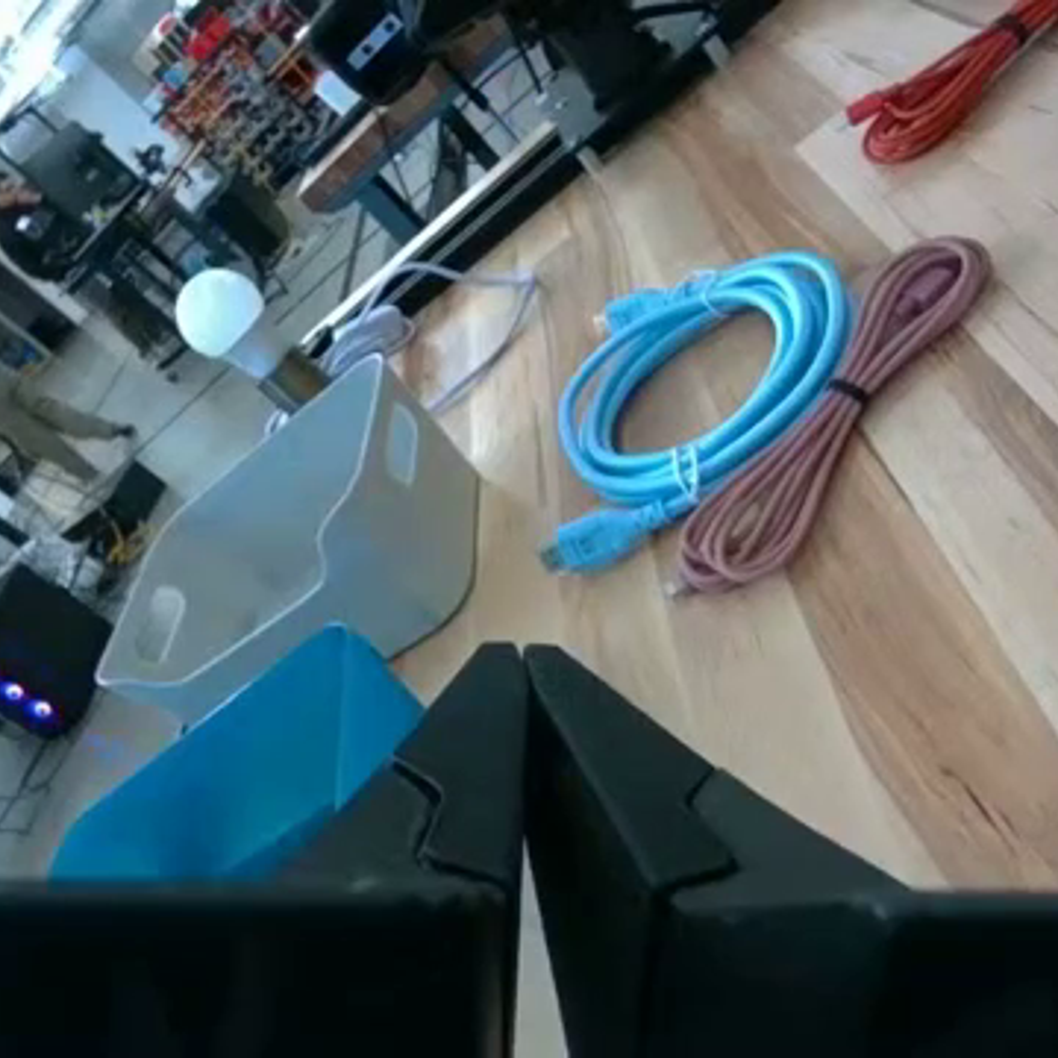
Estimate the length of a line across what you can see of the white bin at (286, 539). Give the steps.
Physical size ~ 20.0 cm
Edges: (150, 701), (455, 447)
Size in the image = sqrt((455 - 150)**2 + (701 - 447)**2) = 397 px
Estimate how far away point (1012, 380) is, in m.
0.297
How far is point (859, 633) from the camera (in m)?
0.280
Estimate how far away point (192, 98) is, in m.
5.338
